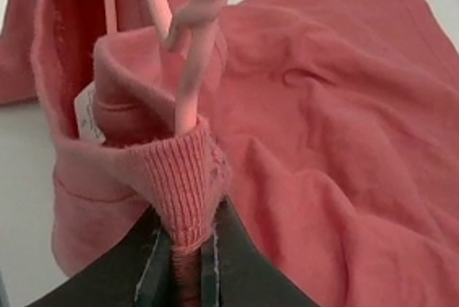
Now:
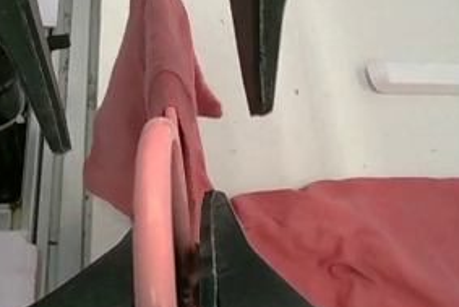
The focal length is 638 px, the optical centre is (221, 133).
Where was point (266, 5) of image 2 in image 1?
moved
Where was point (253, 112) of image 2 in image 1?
moved
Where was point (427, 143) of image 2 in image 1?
out of view
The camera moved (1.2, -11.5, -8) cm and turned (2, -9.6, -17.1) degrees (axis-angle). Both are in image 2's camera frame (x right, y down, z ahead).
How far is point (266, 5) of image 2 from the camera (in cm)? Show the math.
Same point in image 1: it moved, so can't triangulate
Depth ≈ 19.6 cm
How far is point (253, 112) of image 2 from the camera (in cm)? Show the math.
Same point in image 1: it moved, so can't triangulate
Depth ≈ 22.7 cm
